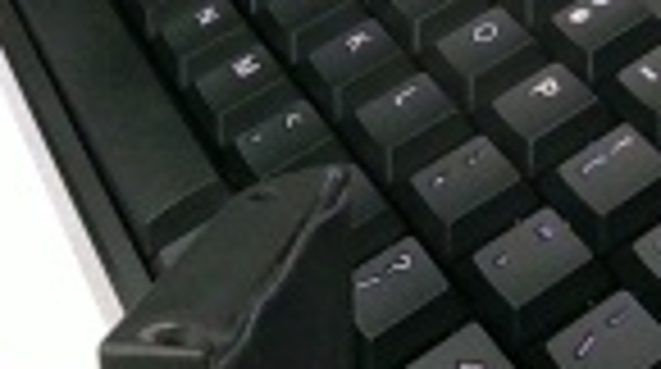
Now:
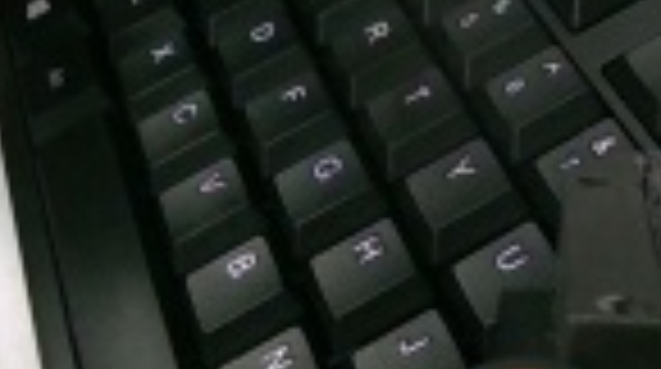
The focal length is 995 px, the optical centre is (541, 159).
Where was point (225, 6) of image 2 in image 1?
out of view
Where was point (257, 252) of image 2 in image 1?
out of view
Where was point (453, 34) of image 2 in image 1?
out of view
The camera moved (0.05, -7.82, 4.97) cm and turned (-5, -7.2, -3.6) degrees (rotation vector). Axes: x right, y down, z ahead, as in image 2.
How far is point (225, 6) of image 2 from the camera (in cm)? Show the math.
Match in image 1: out of view, so can't triangulate
Depth ≈ 19.6 cm
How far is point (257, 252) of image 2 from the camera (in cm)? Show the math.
Match in image 1: out of view, so can't triangulate
Depth ≈ 16.0 cm
